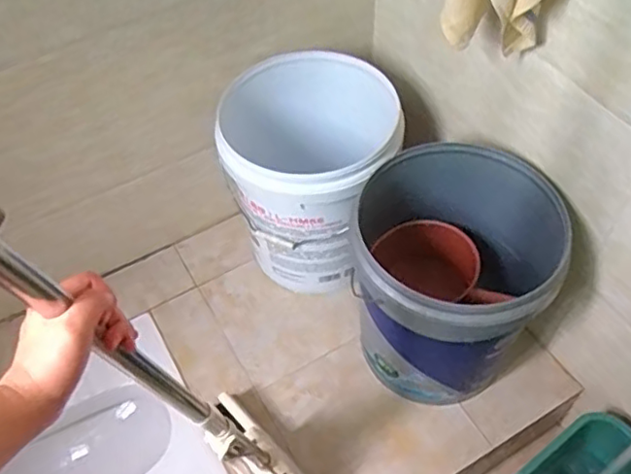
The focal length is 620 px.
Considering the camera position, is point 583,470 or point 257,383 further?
point 257,383

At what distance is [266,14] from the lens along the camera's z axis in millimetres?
1041

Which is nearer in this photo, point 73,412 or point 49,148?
point 49,148

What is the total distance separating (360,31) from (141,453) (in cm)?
90.1

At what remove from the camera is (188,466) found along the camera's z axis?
3.326ft

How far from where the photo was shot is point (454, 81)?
1.015m

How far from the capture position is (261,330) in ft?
3.845

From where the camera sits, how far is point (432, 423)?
1070 mm

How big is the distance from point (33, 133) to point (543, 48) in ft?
2.450

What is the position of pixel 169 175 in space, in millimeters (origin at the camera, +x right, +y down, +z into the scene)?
(-269, -113, 1144)

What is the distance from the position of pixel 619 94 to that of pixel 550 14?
0.136 metres

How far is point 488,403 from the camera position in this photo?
42.89 inches

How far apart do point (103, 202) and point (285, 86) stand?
1.256 feet

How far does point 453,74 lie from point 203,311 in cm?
63.1

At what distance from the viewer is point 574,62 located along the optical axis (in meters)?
0.792

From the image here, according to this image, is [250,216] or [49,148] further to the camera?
[250,216]

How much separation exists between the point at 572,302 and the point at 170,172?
28.84 inches

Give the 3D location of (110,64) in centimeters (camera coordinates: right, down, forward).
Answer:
(-31.1, -26.1, 94.3)

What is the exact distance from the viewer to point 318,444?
104.3 centimetres

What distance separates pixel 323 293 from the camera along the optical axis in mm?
1218

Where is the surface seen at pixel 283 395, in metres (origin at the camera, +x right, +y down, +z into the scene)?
(-0.056, 0.280, 1.095)
